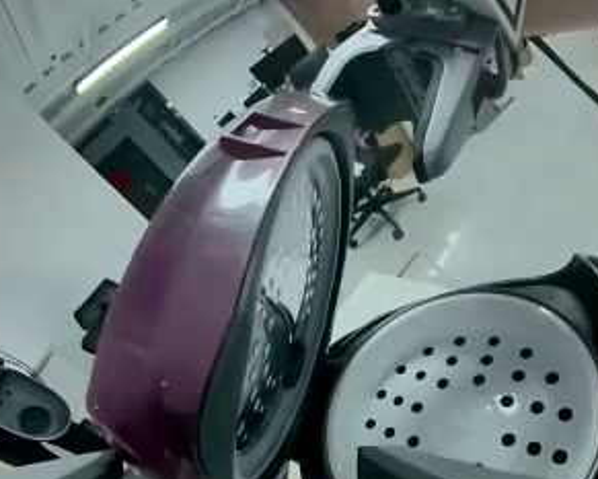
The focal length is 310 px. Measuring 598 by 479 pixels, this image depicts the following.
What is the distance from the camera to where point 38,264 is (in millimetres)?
1850

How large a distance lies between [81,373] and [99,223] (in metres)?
1.208

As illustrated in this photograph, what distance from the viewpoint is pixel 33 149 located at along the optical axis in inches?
73.34

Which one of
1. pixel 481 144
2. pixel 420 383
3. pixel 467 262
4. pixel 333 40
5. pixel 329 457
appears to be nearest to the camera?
pixel 329 457

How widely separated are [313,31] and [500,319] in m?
6.339

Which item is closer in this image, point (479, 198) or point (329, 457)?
point (329, 457)

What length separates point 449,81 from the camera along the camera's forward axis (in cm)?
18.0

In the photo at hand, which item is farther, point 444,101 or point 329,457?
point 329,457

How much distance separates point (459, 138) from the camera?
18.3 centimetres

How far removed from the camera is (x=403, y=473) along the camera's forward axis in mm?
60

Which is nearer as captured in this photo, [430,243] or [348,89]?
[348,89]

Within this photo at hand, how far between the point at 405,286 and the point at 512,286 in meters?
0.364

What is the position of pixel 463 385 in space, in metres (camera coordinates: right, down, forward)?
(0.163, 0.132, 0.268)

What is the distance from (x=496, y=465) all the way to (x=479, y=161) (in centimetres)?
246.6

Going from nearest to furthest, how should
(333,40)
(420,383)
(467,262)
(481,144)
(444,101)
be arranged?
(444,101) < (420,383) < (467,262) < (481,144) < (333,40)

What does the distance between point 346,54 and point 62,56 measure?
11.679 ft

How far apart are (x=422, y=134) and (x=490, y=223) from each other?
185.5cm

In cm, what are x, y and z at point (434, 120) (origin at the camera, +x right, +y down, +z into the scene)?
(7.9, -7.0, 17.9)

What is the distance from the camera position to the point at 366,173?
203.1 cm

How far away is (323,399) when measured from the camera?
0.949 feet

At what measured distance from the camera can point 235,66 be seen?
16.415 feet

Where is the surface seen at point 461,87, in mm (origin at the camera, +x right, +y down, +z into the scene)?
(97, -91, 175)

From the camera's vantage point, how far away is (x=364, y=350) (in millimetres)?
318
